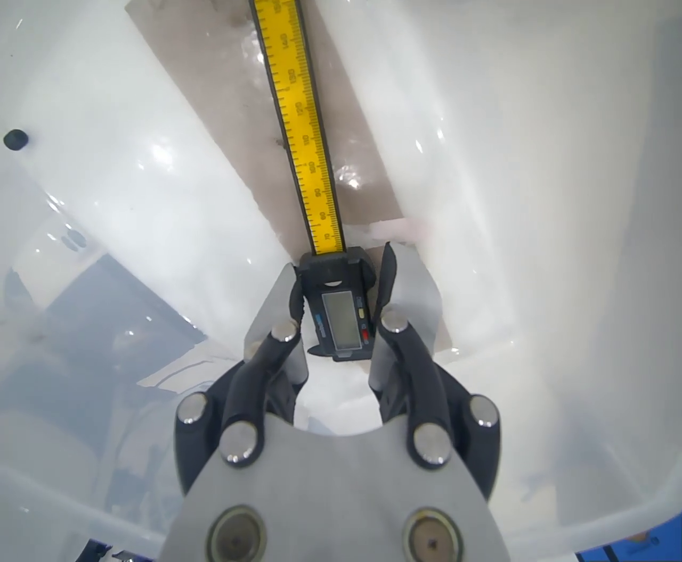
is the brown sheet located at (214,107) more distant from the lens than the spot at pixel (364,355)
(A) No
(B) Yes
A
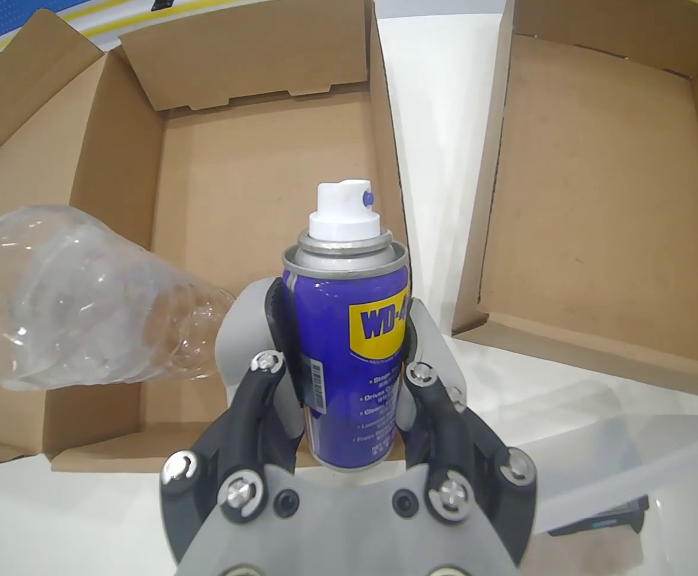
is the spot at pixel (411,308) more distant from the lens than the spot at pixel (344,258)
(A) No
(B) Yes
B
